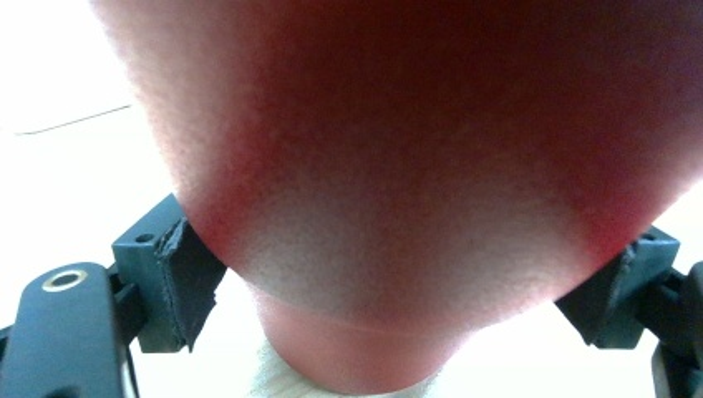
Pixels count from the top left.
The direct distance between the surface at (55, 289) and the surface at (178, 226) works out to 0.022 m.
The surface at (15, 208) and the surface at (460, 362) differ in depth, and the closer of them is the surface at (460, 362).
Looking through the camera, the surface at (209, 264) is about 0.085 m away.
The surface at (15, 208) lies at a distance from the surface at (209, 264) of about 0.119 m.
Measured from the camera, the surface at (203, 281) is 0.082 m away.
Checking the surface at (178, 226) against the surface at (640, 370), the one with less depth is the surface at (178, 226).
